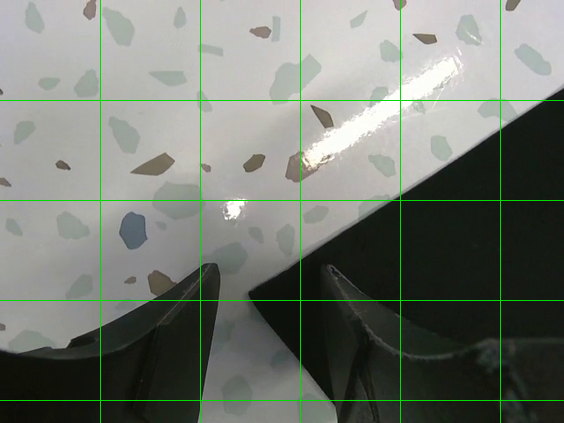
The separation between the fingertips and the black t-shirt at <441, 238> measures 8cm.
